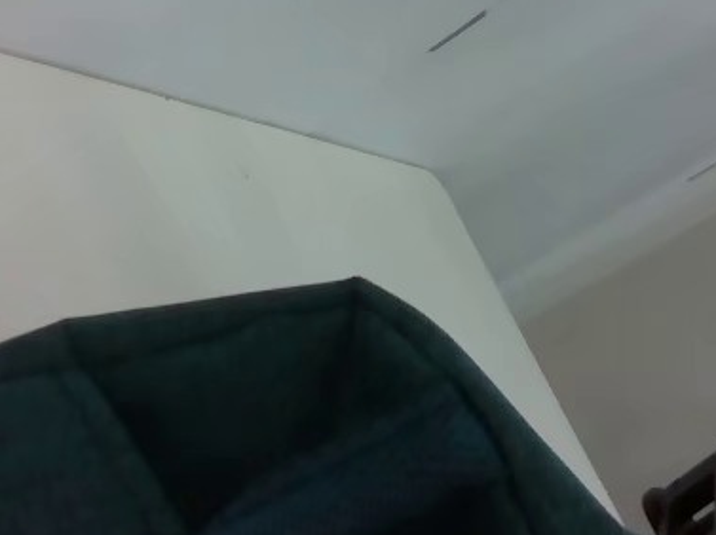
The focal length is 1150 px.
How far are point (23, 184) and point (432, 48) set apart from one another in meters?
0.306

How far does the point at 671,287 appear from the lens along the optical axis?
154.0 centimetres

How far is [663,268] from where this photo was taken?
1.543m

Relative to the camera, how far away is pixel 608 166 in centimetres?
111.8

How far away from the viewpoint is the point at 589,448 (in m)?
1.588

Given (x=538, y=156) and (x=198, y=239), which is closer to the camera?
(x=198, y=239)

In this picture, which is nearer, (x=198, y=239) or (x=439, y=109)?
(x=198, y=239)

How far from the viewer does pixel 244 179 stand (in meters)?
0.667

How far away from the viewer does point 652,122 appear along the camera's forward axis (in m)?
1.045

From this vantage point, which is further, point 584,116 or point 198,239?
point 584,116

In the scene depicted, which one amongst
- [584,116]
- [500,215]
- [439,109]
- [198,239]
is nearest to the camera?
[198,239]

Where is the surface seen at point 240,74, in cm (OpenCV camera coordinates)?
(-6.6, -10.8, 64.5)

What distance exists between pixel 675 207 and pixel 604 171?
0.297 metres

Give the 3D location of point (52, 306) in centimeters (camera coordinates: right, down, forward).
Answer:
(-12.5, 1.6, 47.6)

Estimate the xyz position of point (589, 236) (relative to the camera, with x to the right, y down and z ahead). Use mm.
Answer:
(269, -37, 1348)

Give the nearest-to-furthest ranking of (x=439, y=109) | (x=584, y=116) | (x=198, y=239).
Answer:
(x=198, y=239) < (x=439, y=109) < (x=584, y=116)

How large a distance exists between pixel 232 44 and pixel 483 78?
0.240 m

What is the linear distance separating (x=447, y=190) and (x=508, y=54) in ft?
0.774

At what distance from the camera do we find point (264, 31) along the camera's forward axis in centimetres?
61.0

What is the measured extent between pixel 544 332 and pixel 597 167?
535 millimetres

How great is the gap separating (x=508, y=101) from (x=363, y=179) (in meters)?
0.132

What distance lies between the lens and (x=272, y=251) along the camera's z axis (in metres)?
0.654

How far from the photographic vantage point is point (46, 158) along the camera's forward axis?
0.520 metres
